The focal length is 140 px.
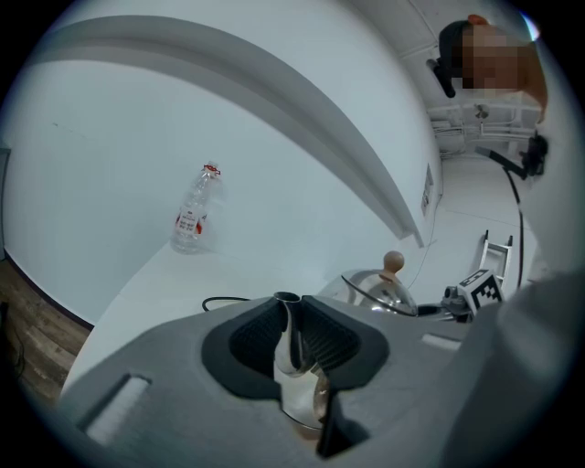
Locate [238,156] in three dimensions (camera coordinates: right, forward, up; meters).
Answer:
(-0.207, 0.462, 0.287)

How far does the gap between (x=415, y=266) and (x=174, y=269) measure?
7.679ft

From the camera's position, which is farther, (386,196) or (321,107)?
(386,196)

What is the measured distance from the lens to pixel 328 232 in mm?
758

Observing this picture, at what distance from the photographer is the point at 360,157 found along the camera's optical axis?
2.175ft

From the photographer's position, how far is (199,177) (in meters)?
0.417

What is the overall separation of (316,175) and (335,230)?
13.04 inches

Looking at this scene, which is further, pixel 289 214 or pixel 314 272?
pixel 314 272

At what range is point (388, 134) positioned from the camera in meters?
0.605

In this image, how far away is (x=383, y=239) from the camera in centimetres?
110.1

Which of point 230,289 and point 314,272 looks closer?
point 230,289

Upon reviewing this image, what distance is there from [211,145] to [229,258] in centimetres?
43.9

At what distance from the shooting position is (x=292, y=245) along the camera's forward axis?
666 mm

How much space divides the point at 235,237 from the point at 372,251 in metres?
1.043

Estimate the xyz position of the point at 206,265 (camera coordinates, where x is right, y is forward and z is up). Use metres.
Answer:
(-0.308, 0.436, -0.117)

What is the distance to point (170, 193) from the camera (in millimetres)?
381

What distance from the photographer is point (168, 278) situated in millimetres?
312
